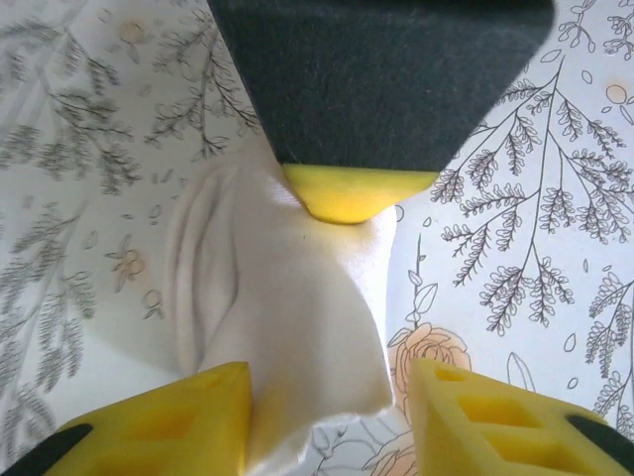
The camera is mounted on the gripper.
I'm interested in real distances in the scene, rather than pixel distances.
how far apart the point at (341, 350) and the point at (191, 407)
about 3.0cm
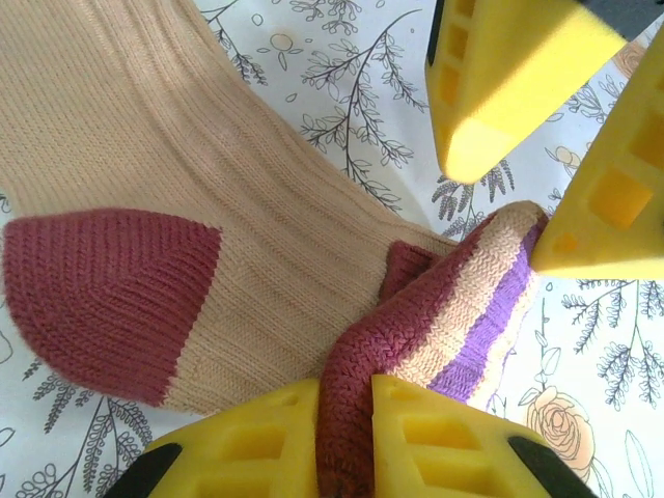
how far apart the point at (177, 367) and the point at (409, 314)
about 5.8cm
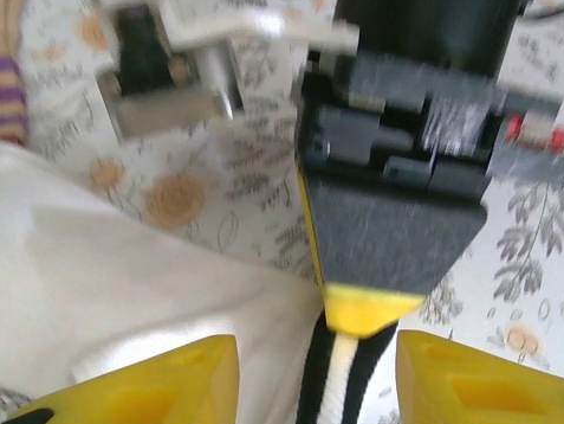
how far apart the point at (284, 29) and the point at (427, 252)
about 8.0cm
